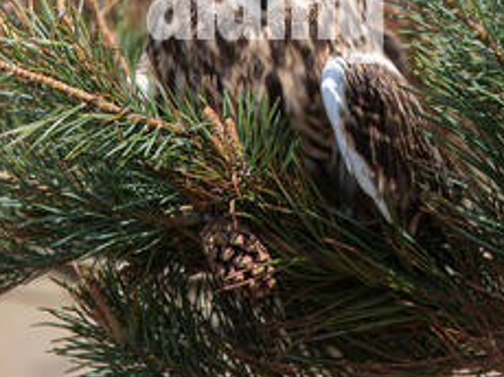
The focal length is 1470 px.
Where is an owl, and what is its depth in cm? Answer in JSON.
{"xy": [290, 42], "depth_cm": 89.5}
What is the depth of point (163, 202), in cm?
74.9
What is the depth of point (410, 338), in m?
0.77
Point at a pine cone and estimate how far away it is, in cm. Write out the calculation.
Position in the image: (237, 255)
Endpoints: (209, 224), (268, 290)
Apparent size = √((268 - 209)² + (290 - 224)²) = 89 px
Actual size ≈ 4.5 cm
Depth = focal length × actual size / apparent size = 1470 × 4.5 / 89 = 74.3 cm
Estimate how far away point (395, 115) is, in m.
0.80
